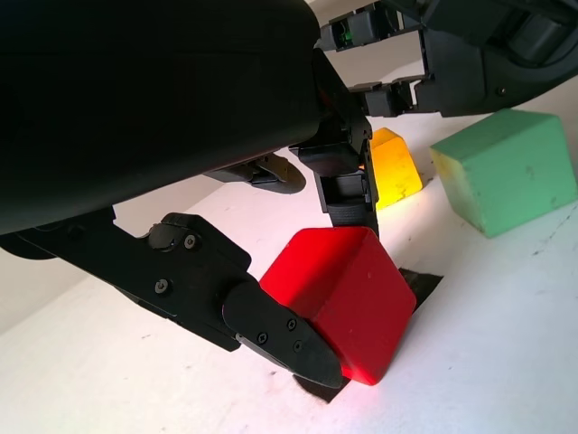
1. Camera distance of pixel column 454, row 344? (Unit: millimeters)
151 mm.
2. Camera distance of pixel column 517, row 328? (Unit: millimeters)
142 mm.
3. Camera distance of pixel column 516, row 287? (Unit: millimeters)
159 mm.
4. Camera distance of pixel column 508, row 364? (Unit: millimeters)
133 mm.
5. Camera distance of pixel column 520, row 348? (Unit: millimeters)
136 mm.
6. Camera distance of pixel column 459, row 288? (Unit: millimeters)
175 mm.
